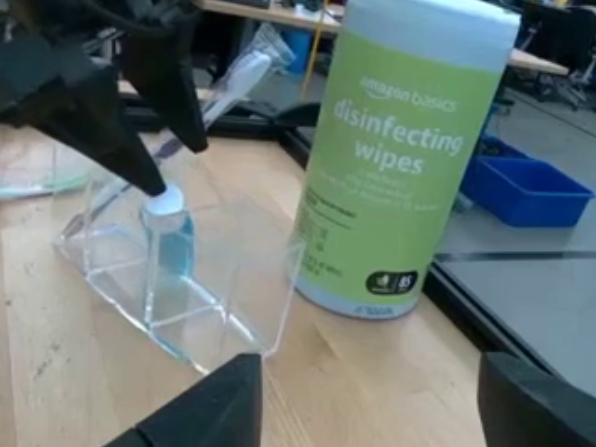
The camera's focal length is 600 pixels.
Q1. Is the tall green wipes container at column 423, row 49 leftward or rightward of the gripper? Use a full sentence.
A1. To bring the tool in line with the tall green wipes container at column 423, row 49, nudge it right.

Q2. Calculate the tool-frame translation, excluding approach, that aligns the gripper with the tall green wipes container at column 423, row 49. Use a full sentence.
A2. The sideways and vertical offset from the gripper's axis to the tall green wipes container at column 423, row 49 is 2.0 in right and 2.2 in up.

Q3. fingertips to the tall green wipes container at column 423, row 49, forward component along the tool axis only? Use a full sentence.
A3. The tall green wipes container at column 423, row 49 lies ahead of the gripper tips, along the gripper axis, by 10.2 in.

